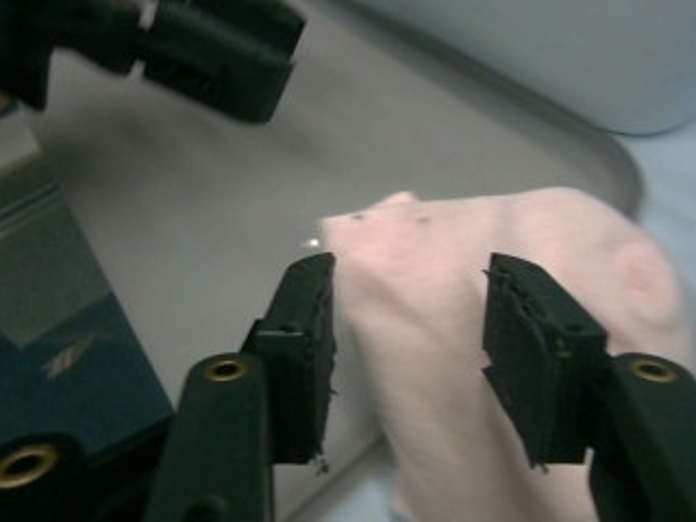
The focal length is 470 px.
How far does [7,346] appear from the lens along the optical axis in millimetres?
166

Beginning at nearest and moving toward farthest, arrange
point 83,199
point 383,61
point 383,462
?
point 383,462 → point 83,199 → point 383,61

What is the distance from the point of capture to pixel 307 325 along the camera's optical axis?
71mm

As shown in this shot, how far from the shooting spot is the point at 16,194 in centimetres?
21.1

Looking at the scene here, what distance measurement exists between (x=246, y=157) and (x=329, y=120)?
4.0 centimetres

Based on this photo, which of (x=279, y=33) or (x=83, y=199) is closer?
(x=279, y=33)

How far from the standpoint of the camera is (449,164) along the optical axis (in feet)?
0.616

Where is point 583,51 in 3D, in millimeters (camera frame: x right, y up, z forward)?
(86, 77, 167)

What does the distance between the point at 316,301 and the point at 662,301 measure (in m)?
0.079

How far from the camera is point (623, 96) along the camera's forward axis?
167 mm

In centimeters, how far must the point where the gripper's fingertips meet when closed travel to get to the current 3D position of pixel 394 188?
8.2

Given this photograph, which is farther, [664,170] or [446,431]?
[664,170]

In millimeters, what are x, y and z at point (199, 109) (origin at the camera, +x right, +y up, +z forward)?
(-71, 73, 230)

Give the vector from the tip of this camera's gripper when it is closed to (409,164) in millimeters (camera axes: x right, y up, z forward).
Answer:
(11, 48, 79)

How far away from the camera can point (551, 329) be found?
0.067 meters

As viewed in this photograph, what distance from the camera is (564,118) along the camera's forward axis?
0.190m

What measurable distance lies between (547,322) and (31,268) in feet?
0.628

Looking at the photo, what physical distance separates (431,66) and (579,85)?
7.2 centimetres

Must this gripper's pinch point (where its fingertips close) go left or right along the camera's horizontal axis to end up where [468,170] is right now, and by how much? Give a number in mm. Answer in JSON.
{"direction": "right", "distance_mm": 34}

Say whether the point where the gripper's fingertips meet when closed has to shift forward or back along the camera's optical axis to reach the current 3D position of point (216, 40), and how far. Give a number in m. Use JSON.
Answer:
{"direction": "forward", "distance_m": 0.022}

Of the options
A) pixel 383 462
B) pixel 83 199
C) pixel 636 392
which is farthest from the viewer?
pixel 83 199

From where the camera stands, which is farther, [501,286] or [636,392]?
[501,286]

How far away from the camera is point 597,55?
0.164 meters

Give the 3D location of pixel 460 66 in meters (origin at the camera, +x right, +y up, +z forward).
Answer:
(0.053, 0.092, 0.221)

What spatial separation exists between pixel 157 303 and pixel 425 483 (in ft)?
0.376

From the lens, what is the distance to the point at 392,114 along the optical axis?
0.687ft

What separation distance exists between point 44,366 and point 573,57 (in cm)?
21.6
